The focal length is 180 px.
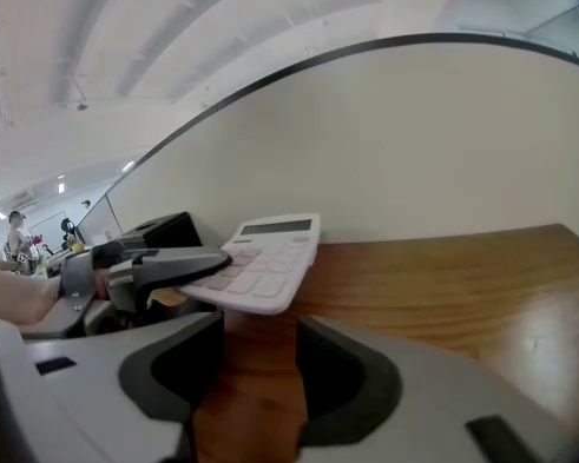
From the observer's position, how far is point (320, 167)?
238 millimetres

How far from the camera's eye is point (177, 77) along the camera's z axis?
8.621 feet

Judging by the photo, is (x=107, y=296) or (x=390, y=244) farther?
(x=390, y=244)

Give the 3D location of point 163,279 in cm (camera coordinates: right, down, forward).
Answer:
(-9.1, 3.7, 10.8)

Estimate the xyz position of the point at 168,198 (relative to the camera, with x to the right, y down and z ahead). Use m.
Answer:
(-0.293, -0.081, 0.366)

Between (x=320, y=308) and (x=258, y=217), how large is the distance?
0.185m

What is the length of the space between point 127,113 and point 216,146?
476.8 centimetres

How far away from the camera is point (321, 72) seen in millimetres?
180

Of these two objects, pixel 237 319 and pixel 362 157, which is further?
pixel 362 157

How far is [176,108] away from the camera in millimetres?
3494

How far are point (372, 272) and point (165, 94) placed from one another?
5.203 meters

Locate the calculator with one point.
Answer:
(274, 256)

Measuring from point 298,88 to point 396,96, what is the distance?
0.400ft

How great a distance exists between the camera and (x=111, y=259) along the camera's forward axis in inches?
4.45

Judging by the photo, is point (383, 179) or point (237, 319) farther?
point (383, 179)

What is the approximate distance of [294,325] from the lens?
16.3 cm

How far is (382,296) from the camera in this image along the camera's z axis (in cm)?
17.1

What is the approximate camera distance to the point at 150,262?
0.106 m
